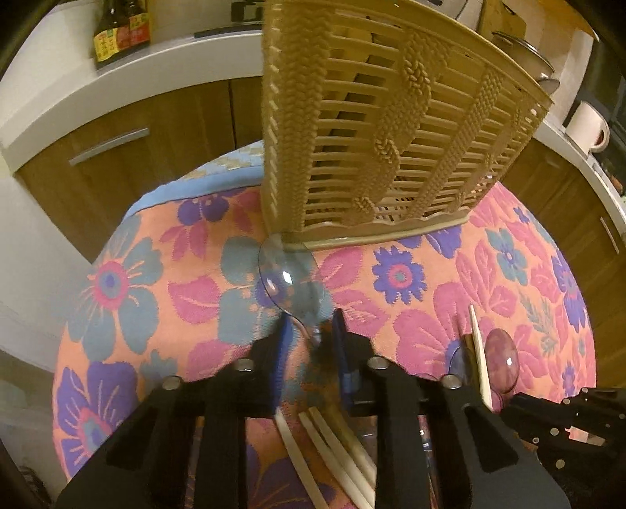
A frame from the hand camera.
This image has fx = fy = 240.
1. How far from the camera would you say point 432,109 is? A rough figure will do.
Roughly 8 centimetres.
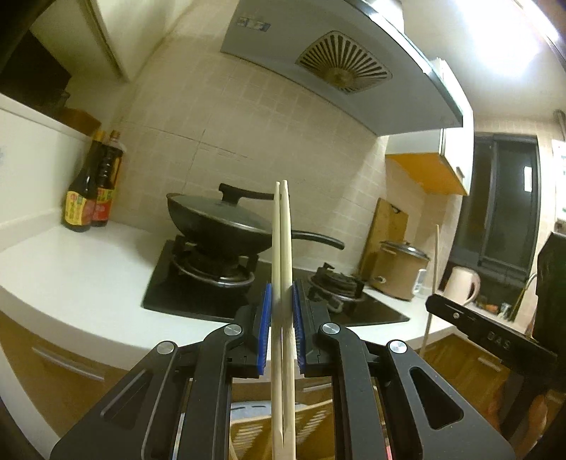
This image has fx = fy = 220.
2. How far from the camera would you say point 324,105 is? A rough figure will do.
Roughly 85 centimetres.
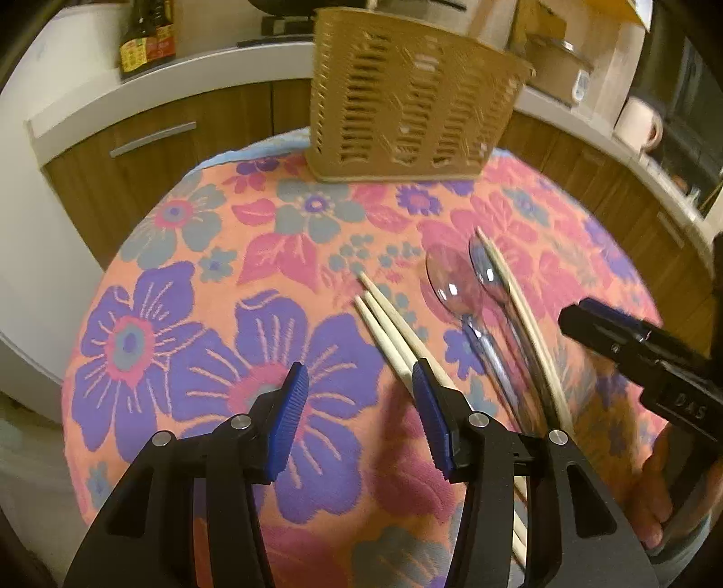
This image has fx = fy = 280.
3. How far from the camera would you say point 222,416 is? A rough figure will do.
Roughly 11 centimetres.
